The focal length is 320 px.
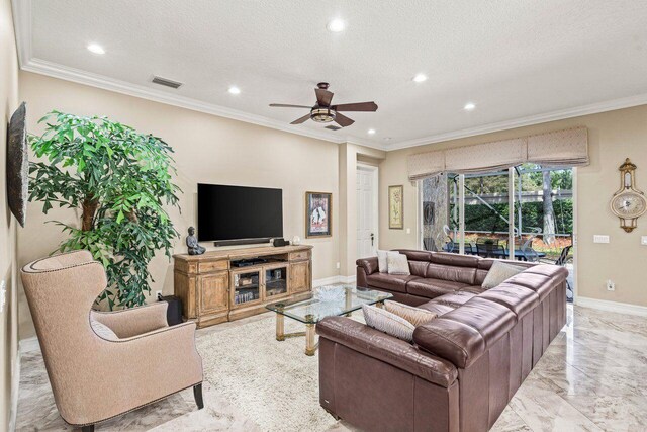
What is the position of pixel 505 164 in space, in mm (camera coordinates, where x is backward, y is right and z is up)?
(-5570, 3162, 893)

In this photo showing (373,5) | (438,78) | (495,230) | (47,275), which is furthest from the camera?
(495,230)

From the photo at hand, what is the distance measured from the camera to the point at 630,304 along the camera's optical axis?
4488 mm

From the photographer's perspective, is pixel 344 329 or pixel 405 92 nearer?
pixel 344 329

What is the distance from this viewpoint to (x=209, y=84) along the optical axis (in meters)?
3.94

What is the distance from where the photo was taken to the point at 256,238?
512cm

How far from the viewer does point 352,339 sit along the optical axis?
1.99 metres

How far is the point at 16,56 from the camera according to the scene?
2.89 metres

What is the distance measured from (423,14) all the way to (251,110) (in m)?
3.04

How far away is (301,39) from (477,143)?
434cm

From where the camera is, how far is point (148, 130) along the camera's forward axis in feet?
13.6

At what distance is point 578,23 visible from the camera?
2.68 m

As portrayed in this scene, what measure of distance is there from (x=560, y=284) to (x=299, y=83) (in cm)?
377

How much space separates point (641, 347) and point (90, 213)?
580 cm

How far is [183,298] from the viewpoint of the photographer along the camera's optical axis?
4.02 meters

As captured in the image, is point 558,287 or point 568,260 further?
point 568,260

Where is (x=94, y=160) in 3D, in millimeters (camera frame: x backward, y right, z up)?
(-2803, -1996, 485)

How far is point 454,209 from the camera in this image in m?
6.57

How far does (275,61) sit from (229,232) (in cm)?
251

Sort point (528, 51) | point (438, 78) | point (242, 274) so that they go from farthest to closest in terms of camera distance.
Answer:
point (242, 274), point (438, 78), point (528, 51)

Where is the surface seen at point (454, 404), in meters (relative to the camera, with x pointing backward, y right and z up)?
(-1.56, 0.64, -0.91)

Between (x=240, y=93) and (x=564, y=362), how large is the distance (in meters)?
4.68

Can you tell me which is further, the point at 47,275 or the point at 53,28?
the point at 53,28
